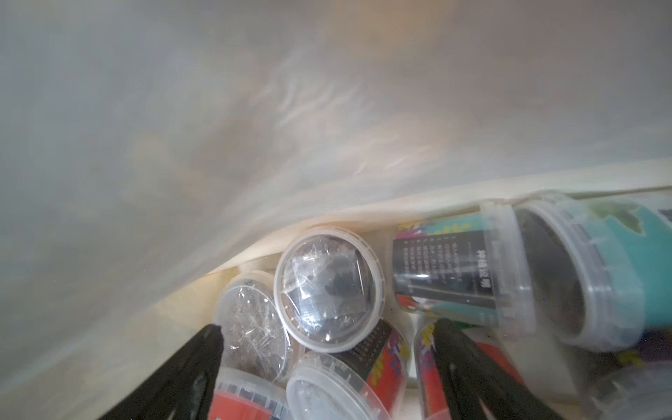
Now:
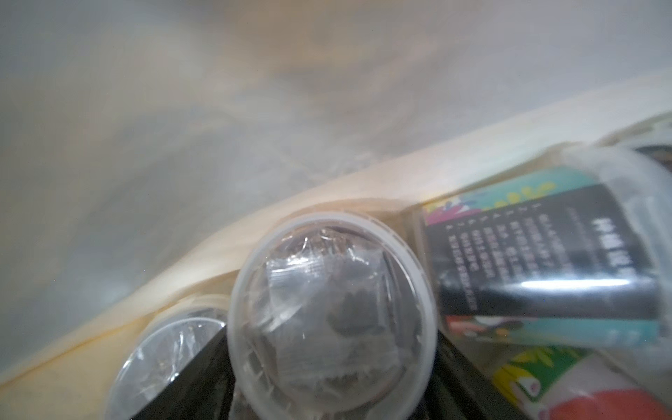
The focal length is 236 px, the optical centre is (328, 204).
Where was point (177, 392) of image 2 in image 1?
on the gripper
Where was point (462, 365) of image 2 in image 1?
on the gripper
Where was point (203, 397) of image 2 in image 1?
on the gripper
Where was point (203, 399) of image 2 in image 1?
on the gripper
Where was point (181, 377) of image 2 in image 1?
on the gripper
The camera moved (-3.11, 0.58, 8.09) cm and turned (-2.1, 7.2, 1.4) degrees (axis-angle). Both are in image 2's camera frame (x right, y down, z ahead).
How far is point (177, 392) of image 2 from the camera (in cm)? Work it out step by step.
Same point in image 1: it moves with the camera, so can't triangulate
Depth by eye ≈ 6.2 cm
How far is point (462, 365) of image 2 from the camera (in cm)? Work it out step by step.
Same point in image 1: it moves with the camera, so can't triangulate
Depth by eye ≈ 6.9 cm
